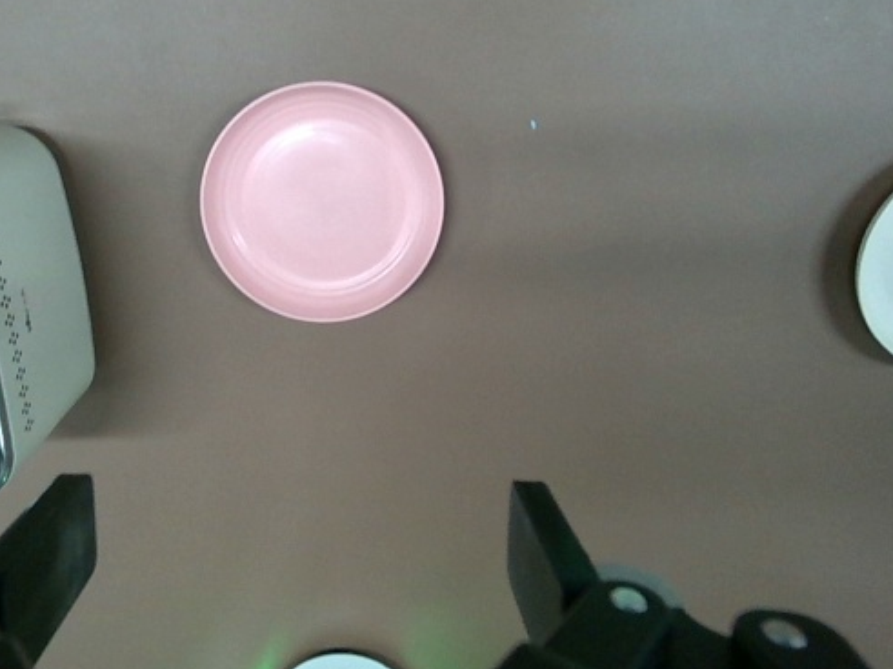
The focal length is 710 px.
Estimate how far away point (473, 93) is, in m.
0.57
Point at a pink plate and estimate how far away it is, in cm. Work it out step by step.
Position in the image: (324, 182)
Endpoints: (202, 201), (442, 201)
Apparent size = 442 − 202 = 240 px
True size ≈ 19.9 cm
Distance = focal length × true size / apparent size = 710 × 19.9 / 240 = 58.9 cm
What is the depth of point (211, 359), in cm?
63.5
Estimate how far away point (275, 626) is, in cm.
70.3
